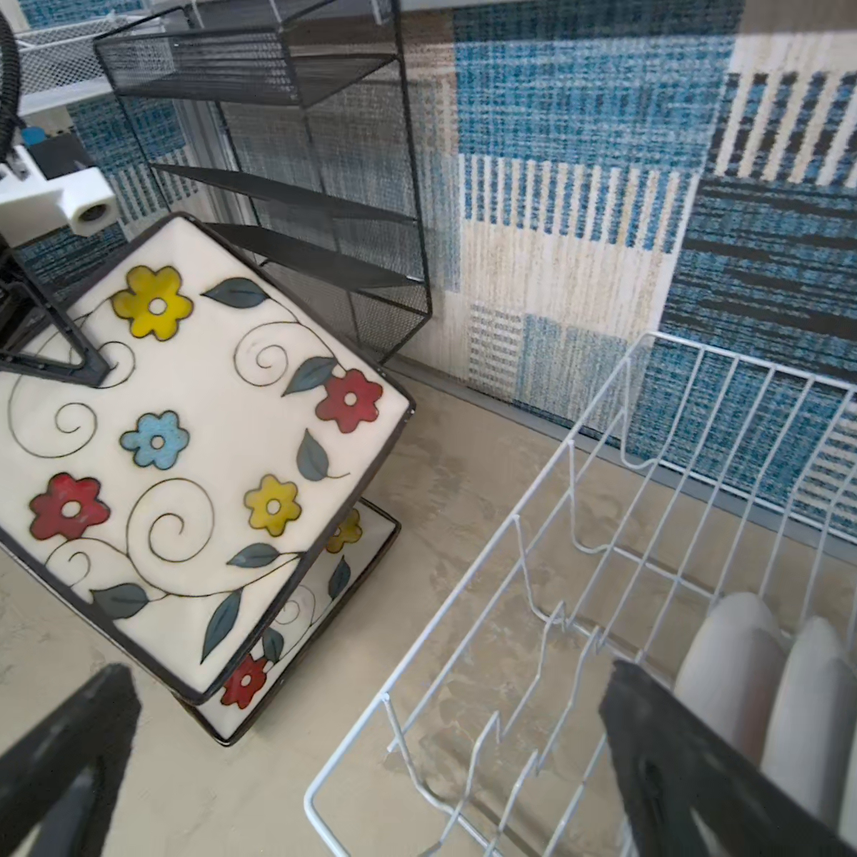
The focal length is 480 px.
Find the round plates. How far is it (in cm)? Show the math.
Location: (805, 713)
Endpoints: (771, 713), (853, 728)
Apparent span = sqrt((853 - 771)^2 + (728 - 713)^2) = 83 px
True span ≈ 3.0 cm
Distance from the camera = focal length * true span / apparent span = 480 * 3.0 / 83 = 17.3 cm
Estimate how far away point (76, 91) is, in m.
0.54
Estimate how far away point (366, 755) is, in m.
0.35
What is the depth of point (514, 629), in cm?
40.2
